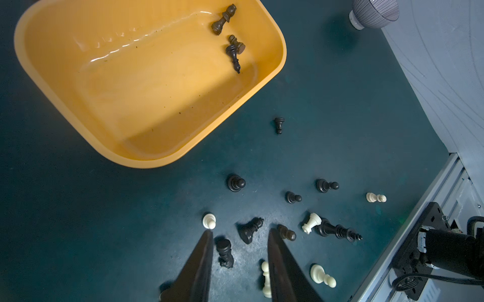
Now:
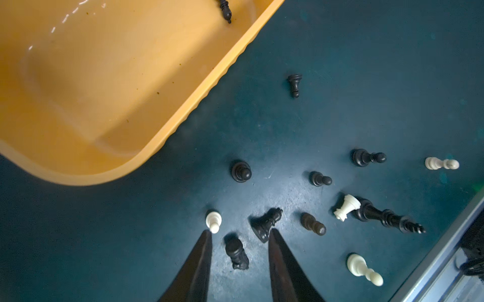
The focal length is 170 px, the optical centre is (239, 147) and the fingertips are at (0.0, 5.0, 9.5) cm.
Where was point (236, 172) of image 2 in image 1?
[232, 182]
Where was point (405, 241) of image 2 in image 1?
[353, 258]
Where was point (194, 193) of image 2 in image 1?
[196, 196]
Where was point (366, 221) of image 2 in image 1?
[325, 236]
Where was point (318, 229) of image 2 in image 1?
[290, 235]
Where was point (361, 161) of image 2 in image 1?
[323, 188]
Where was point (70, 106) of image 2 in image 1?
[108, 109]
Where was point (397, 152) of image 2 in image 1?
[347, 185]
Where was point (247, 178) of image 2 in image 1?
[241, 186]
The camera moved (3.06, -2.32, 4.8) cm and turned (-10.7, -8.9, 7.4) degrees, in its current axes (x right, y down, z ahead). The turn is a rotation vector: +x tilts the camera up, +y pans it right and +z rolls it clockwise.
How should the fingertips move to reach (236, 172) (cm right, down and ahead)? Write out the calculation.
Match in image 1: (232, 182)
Lens distortion: small
Corrected for the turn = (232, 182) rotated by (10.7, 8.9, -7.4) degrees = (261, 149)
Disparity in x = 261 - 236 = 25 px
Pixels from centre = 261 - 239 = 22 px
Depth = (focal length * move right - pixels from centre * move ahead) / disparity = (170 * 3.06 - 22 * 4.8) / 25 = (520.2 - 105.6) / 25 = 414.6 / 25 = 16.6 cm
Right of the camera = (x - centre x) * depth / focal length = (236 - 239) * 16.6 / 170 = -0.3 cm
Down from the camera = (y - centre y) * depth / focal length = (172 - 147) * 16.6 / 170 = 2.4 cm
From the fingertips = (right, down, depth) - fingertips = (-0.3, 2.4, 16.6) - (0.0, 5.0, 9.5) = (-0.3, -2.6, 7.1) cm
Is that point where the fingertips would close? no
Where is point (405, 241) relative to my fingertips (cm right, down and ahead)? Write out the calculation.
Match in image 1: (353, 258)
Lens distortion: small, but non-square pixels can throw off triangulation
Estimated depth ≈ 21.7 cm
Right of the camera ≈ 21.3 cm
Down from the camera ≈ 11.4 cm
From the fingertips = (right, down, depth) - fingertips = (21.3, 11.4, 21.7) - (0.0, 5.0, 9.5) = (21.3, 6.4, 12.2) cm
Is that point where the fingertips would close? no
